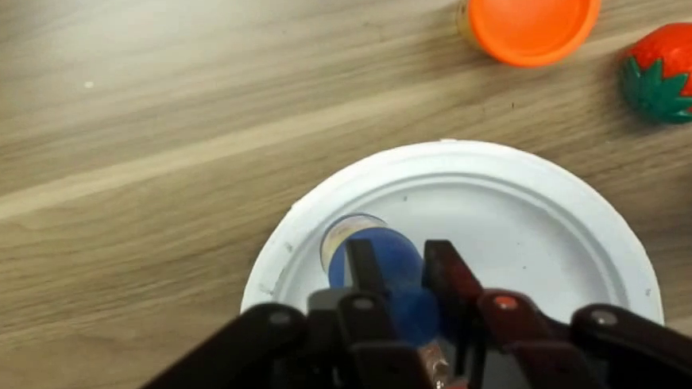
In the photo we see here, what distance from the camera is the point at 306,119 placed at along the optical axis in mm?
303

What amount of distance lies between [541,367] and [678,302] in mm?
276

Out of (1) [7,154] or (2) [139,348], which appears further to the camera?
(2) [139,348]

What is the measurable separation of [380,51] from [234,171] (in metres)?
0.10

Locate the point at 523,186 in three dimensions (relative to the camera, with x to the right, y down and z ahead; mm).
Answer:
(86, -4, 294)

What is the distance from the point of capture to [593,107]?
0.31 metres

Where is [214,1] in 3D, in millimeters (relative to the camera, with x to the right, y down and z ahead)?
(-67, -97, 289)

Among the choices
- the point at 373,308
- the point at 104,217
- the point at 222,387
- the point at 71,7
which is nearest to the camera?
the point at 222,387

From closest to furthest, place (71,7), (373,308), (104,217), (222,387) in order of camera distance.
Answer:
(222,387) → (373,308) → (71,7) → (104,217)

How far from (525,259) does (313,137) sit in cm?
13.1

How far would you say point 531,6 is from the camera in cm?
24.7

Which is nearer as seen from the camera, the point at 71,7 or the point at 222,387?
the point at 222,387

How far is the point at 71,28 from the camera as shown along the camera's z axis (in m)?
0.29

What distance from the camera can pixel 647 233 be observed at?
324mm

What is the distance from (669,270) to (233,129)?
0.24m

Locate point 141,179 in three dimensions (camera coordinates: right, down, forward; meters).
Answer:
(-0.110, -0.008, 0.304)

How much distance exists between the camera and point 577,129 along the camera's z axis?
311 millimetres

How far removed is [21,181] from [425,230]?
0.719 ft

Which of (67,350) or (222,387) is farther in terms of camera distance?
(67,350)

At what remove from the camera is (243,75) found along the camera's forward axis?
29.7cm

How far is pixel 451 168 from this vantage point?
0.956ft

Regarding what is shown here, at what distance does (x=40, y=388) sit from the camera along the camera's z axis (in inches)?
12.75

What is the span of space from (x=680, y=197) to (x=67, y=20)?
0.33 m
